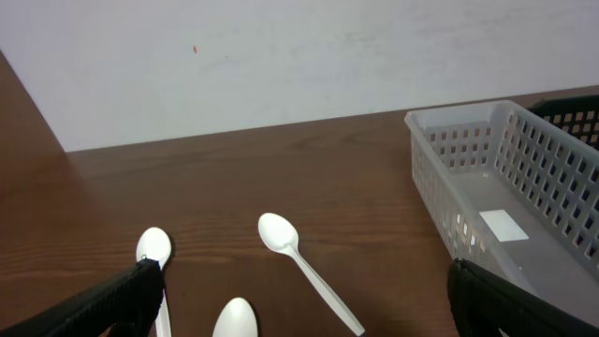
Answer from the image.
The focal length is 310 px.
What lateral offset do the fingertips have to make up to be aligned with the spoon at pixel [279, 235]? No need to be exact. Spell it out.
Two centimetres to the left.
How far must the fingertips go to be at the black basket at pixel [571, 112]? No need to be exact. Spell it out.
Forty-one centimetres.
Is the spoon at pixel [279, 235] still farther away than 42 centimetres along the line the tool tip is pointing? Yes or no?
No.
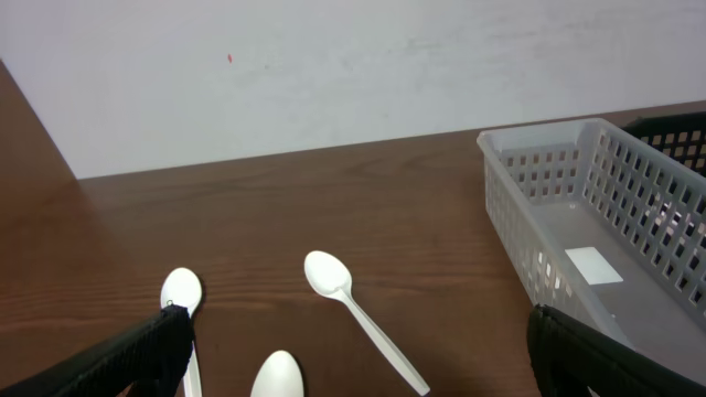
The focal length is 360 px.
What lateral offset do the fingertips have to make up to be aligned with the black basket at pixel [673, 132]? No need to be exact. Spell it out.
Thirty-one centimetres to the right.
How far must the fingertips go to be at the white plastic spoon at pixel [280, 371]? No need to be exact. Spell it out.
Twenty centimetres.
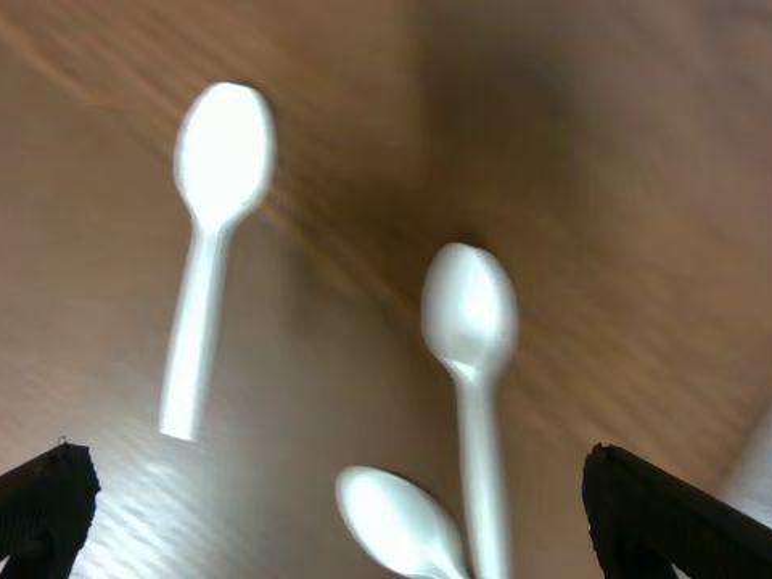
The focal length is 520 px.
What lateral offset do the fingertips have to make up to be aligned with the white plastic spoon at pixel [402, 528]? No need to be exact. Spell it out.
Three centimetres to the right.
